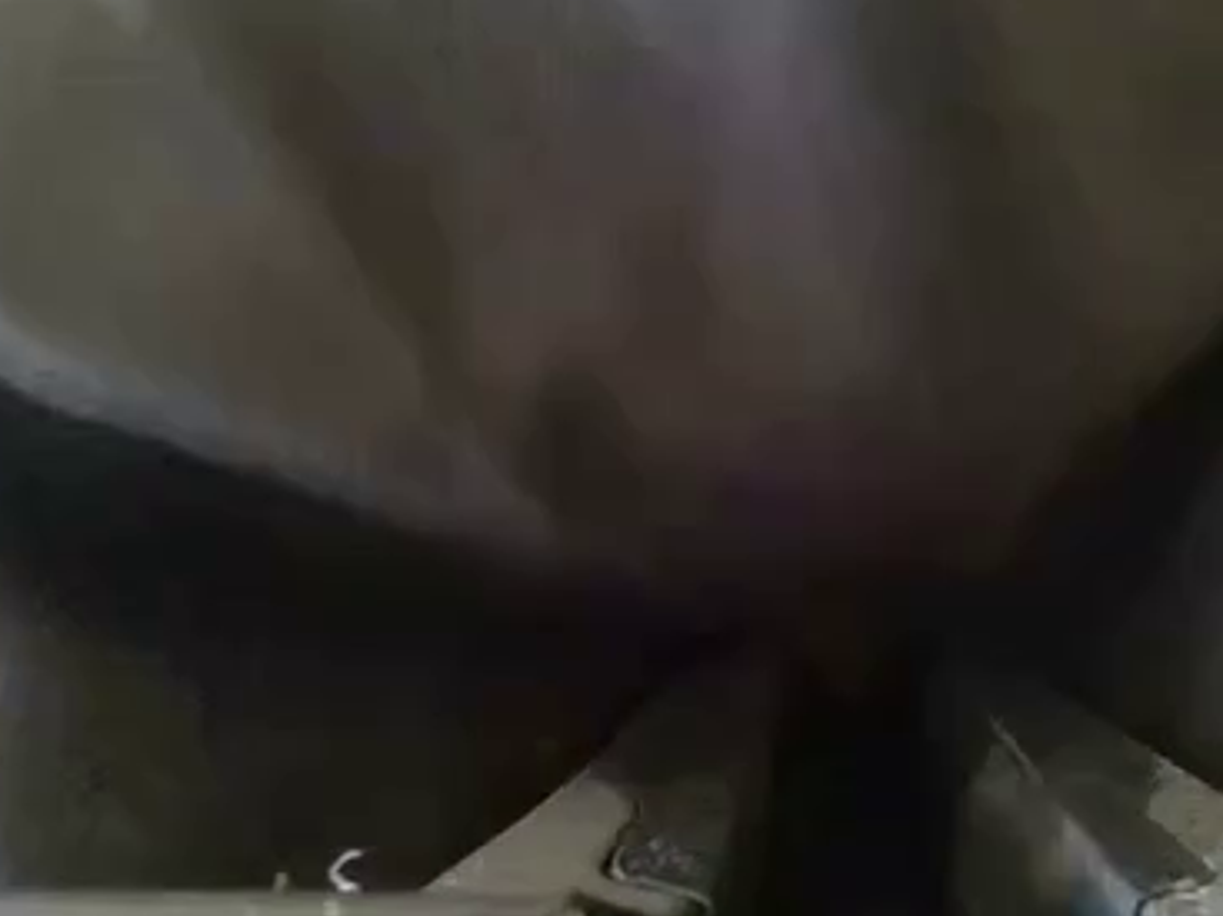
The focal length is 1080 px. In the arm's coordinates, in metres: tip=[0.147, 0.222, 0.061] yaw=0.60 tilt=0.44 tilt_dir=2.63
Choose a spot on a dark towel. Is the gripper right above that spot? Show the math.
Dark towel: pixel (684, 321)
Going straight down, the gripper lands at: (858, 685)
Offset right in the image ≈ -0.010 m
Offset up in the image ≈ 0.033 m
Image right, in the arm's axes = (cos(yaw), sin(yaw)) = (cos(0.60), sin(0.60)) = (0.825, 0.565)
Image up, in the arm's axes = (-sin(yaw), cos(yaw)) = (-0.565, 0.825)
Move = offset right · image right + offset up · image up = -0.010 · (0.825, 0.565) + 0.033 · (-0.565, 0.825) = (-0.027, 0.022) m
Target = tip + move = (0.147, 0.222) + (-0.027, 0.022) = (0.120, 0.244) m
Length of the move = √((-0.027)² + 0.022²) = 0.035 m
Lined up (within 0.02 m)? 0.035 ≥ 0.02, so no
